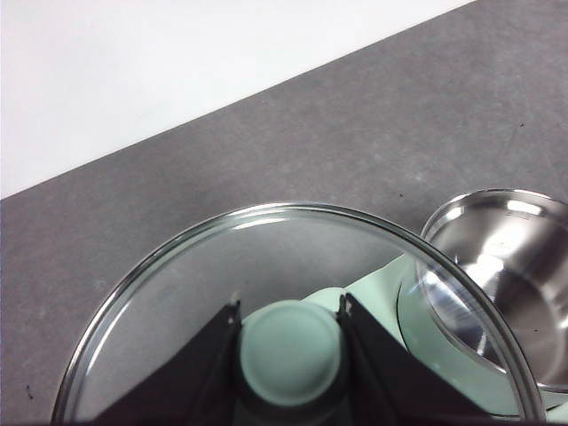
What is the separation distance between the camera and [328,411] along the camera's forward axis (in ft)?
0.31

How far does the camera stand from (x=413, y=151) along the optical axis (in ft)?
1.82

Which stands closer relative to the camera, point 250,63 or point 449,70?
point 250,63

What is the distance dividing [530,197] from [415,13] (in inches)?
20.77

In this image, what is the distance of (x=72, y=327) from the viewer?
432mm

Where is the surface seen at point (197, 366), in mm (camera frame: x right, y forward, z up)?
(-19, 83, -32)

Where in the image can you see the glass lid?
(177, 293)

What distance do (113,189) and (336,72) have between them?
396 millimetres

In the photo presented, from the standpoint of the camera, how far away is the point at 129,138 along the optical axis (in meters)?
0.59

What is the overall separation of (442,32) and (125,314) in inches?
29.59

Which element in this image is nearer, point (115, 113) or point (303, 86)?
point (115, 113)

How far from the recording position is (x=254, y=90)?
2.124ft

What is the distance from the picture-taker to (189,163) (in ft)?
1.88

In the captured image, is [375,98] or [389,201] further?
[375,98]

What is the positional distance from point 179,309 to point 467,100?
57.2cm

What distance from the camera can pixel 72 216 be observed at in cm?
52.3

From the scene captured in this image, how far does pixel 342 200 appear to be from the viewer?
51.2 centimetres

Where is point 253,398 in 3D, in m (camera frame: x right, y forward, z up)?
(-0.009, 0.094, -0.043)

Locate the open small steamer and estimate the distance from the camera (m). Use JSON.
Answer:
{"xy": [510, 266], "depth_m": 0.368}
